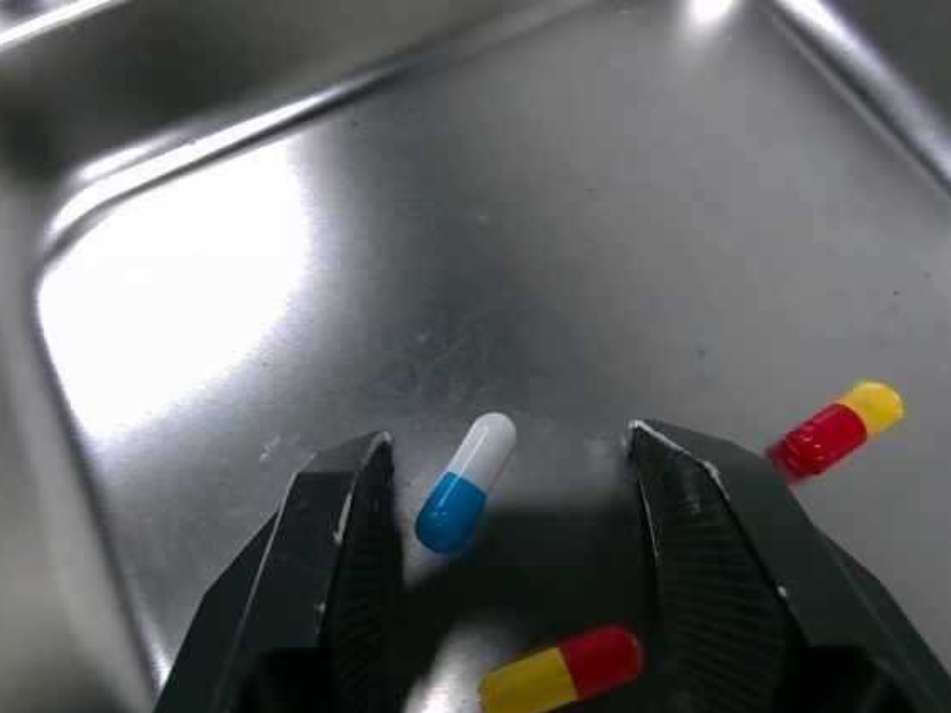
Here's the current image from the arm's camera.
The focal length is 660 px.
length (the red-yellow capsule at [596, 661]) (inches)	1
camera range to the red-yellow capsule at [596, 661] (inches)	4
